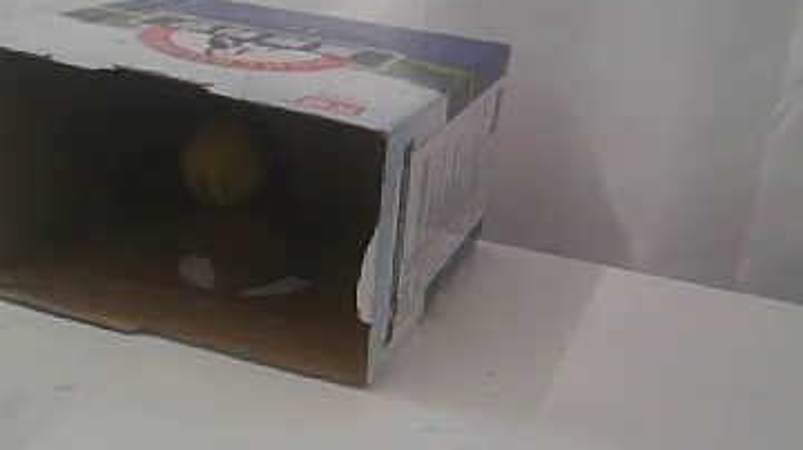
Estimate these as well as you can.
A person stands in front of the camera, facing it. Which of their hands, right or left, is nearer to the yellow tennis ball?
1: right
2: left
1

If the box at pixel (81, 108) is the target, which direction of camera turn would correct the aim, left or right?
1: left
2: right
1

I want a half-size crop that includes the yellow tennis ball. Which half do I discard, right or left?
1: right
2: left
1

